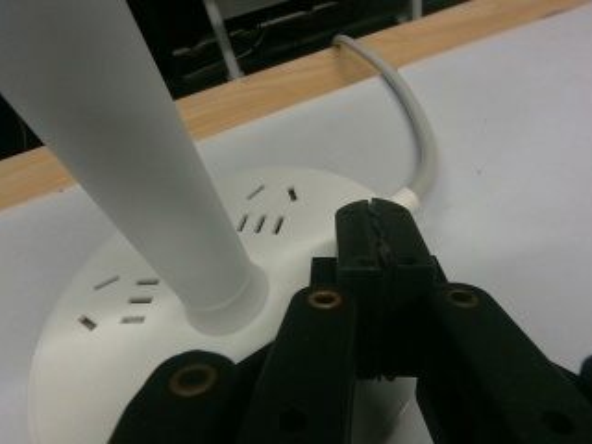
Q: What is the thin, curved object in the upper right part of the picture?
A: It is a pale cable that curves toward the back edge of the table.
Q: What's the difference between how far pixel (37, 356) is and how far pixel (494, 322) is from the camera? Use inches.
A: 2.3 inches
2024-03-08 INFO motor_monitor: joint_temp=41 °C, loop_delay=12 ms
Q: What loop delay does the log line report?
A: The log line reports a loop delay of 12 ms.
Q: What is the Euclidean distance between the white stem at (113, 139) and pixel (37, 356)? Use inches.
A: 3.3 inches
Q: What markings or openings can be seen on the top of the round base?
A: It has groups of narrow dark slots, like those of power sockets.
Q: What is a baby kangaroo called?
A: A joey
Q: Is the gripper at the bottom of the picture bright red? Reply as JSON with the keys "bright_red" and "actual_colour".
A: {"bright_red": false, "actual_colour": "black"}
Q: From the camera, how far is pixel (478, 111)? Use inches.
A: 7.7 inches
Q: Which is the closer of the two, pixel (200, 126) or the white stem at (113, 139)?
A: The white stem at (113, 139)
